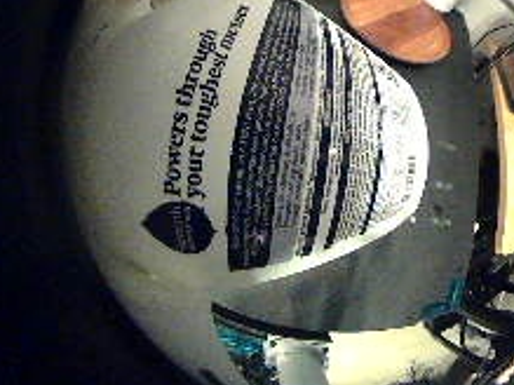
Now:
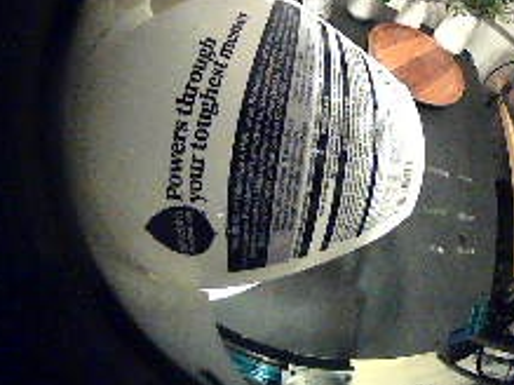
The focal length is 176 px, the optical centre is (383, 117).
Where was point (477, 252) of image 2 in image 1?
[455, 224]
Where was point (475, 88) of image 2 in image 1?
[464, 48]
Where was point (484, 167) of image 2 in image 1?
[468, 133]
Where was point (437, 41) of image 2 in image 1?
out of view
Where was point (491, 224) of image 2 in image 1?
[472, 195]
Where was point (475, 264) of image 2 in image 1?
[454, 236]
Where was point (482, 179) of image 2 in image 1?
[464, 146]
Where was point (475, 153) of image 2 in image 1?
[458, 118]
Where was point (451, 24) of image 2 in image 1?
out of view
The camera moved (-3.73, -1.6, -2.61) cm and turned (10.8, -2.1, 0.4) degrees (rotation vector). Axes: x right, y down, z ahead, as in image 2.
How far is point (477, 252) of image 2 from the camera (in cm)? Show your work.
Match in image 1: (455, 224)
Lens distortion: too large to triangulate
Depth by eye: about 26.0 cm
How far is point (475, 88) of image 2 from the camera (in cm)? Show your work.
Match in image 1: (464, 48)
Lens distortion: too large to triangulate
Depth by eye: about 51.9 cm
